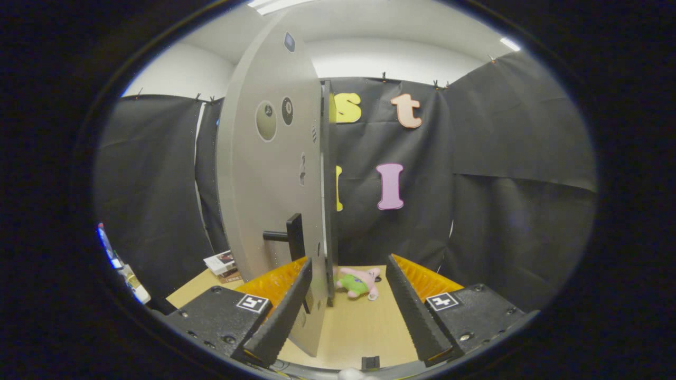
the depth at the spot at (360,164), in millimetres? 981 millimetres.
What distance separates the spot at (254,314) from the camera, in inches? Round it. 2 inches.
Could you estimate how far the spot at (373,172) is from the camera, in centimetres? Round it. 99 centimetres.
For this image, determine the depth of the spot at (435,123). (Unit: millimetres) 912 millimetres.
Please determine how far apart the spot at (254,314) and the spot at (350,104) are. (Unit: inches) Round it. 44 inches.
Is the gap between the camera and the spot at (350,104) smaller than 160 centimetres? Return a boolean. True
